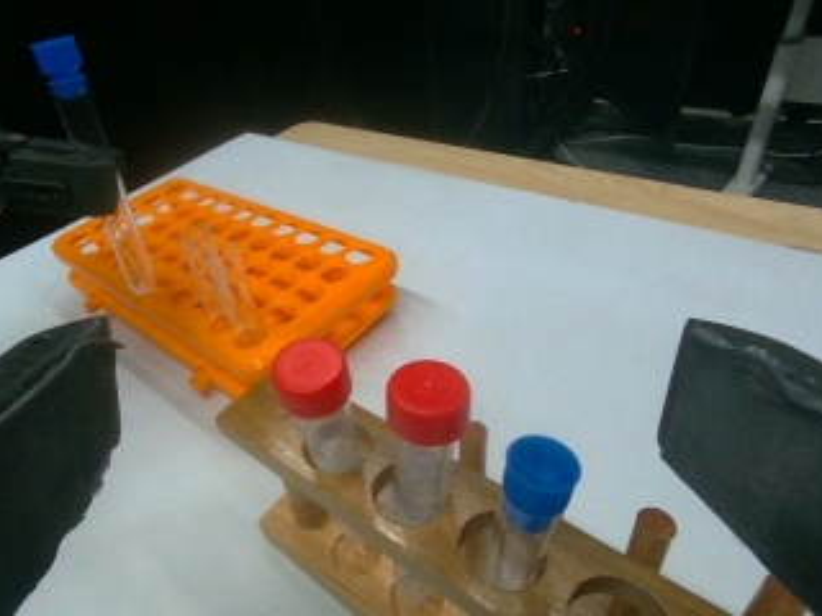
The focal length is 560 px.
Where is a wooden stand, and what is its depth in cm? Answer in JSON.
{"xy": [345, 550], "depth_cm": 23.0}
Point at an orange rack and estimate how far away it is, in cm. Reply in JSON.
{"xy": [317, 275], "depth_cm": 33.2}
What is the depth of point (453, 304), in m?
0.366
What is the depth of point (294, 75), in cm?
165.0
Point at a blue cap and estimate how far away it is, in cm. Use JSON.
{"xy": [57, 55], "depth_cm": 21.7}
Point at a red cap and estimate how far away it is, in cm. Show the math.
Position in the image: (427, 383)
Opposite edges: (427, 360), (427, 445)
Apparent size = 445 - 360 = 85 px
Actual size ≈ 2.1 cm
Depth = focal length * actual size / apparent size = 560 * 2.1 / 85 = 13.8 cm
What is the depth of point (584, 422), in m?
0.278
